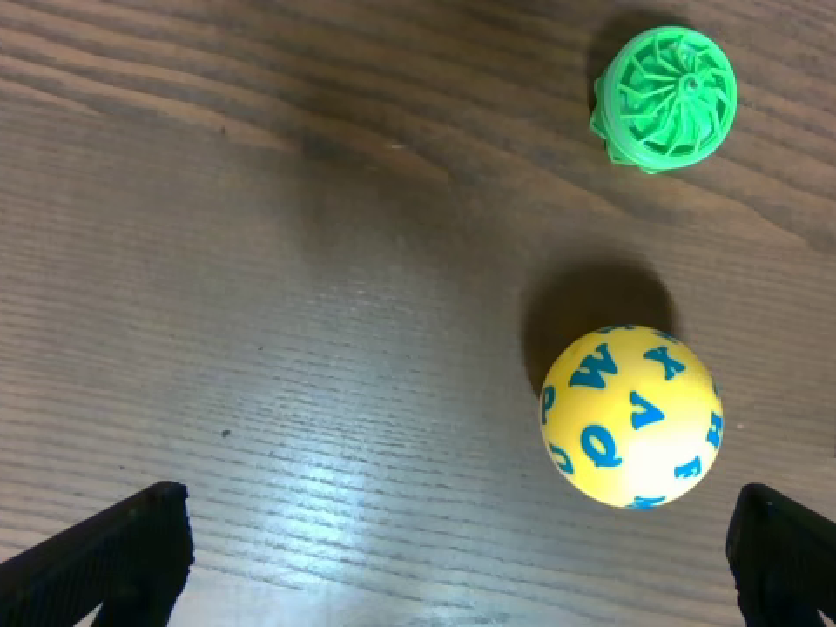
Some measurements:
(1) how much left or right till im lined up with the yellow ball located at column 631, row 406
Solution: Just about 0.058 meters right.
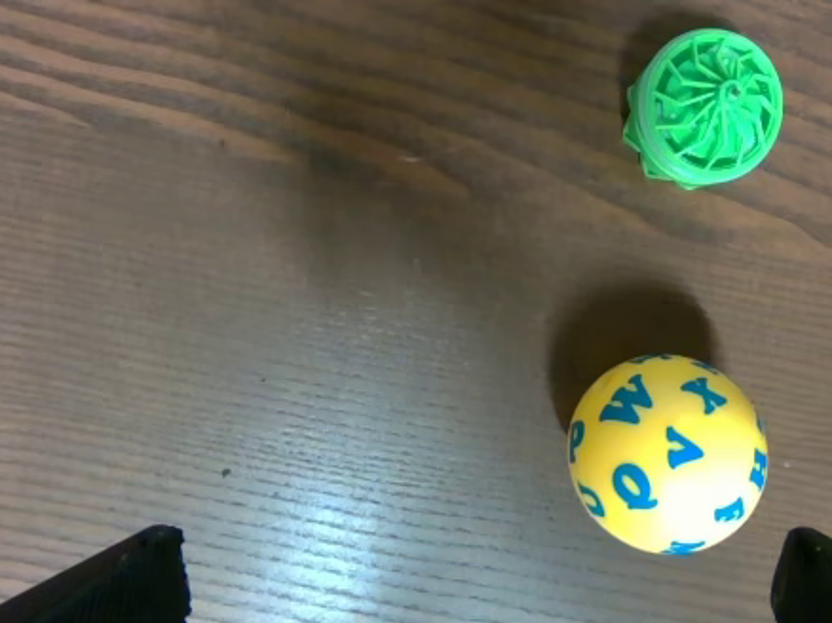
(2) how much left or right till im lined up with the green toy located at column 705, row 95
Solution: Just about 0.078 meters right.
